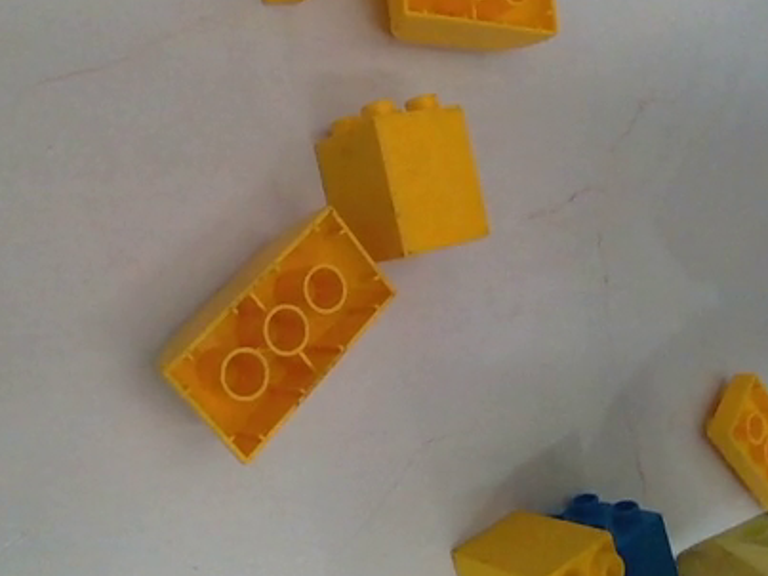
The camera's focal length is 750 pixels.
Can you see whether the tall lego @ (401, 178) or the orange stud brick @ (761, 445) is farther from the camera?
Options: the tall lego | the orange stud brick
the orange stud brick
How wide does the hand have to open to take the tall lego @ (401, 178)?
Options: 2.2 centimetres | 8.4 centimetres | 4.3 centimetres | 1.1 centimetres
4.3 centimetres
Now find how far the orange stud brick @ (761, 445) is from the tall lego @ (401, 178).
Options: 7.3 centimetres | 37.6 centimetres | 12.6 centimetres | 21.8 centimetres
21.8 centimetres
